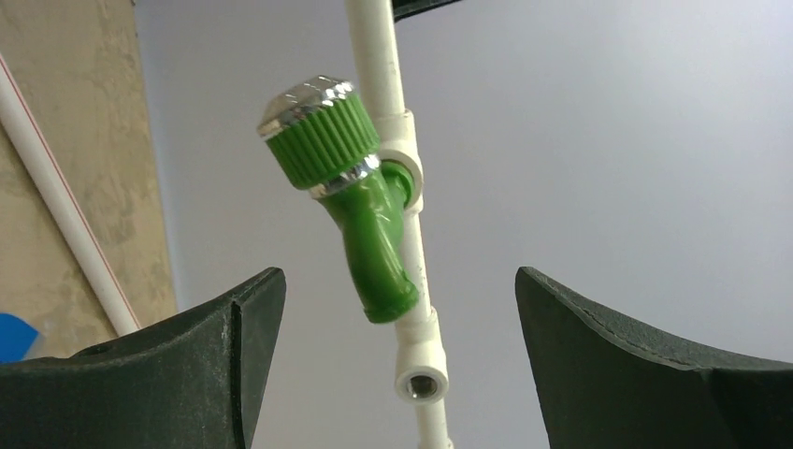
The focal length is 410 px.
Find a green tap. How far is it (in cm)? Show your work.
Position in the image: (318, 131)
Endpoints: (295, 86), (417, 295)
Apparent size = √((417 − 295)² + (295 − 86)²) = 242 px
True size ≈ 8.0 cm
Distance = focal length × true size ÷ apparent size = 410 × 8.0 ÷ 242 = 13.6 cm
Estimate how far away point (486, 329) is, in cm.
67.0
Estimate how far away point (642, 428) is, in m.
0.070
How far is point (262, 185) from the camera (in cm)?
68.3
